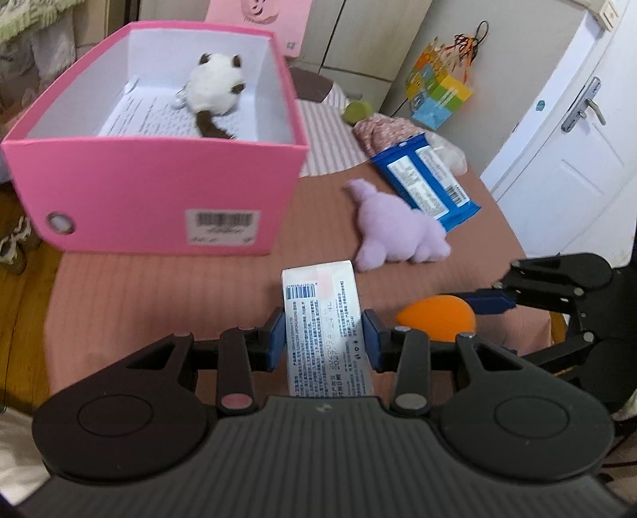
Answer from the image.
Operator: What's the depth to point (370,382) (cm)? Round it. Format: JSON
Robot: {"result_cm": 13}
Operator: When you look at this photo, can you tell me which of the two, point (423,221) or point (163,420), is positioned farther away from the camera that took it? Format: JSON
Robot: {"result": "point (423,221)"}
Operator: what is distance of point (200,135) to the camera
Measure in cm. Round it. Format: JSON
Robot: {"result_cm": 30}
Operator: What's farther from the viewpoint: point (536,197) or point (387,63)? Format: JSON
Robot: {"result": "point (387,63)"}
